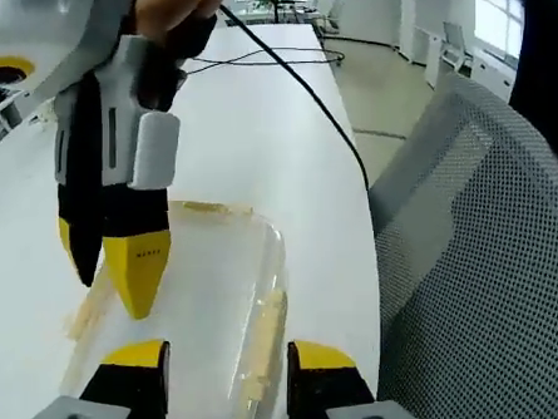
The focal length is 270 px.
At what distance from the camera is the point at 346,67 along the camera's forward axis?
3.277m

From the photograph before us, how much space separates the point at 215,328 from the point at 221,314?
13mm

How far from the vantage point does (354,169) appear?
32.9cm

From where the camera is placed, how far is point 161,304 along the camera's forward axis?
0.662 ft

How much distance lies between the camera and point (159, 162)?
91 millimetres

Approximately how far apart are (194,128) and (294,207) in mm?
239

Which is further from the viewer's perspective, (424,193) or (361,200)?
(361,200)

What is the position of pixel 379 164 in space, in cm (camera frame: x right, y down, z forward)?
(71.6, -31.1, 176.7)

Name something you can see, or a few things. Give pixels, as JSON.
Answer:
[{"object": "clear plastic food container", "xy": [208, 324]}, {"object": "grey mesh chair", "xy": [483, 286]}]

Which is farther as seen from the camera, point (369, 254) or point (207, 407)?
point (369, 254)

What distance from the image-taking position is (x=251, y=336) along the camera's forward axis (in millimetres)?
187

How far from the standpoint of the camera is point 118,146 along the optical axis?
83mm

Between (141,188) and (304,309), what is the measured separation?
0.533 feet

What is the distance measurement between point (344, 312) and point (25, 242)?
40.4 cm

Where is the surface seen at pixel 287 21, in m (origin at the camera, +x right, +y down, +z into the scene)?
(0.194, -1.981, 2.318)

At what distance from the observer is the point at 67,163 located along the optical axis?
114 millimetres

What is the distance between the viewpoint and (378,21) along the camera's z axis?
397.6 cm

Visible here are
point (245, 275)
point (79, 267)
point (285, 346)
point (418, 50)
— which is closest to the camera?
point (79, 267)
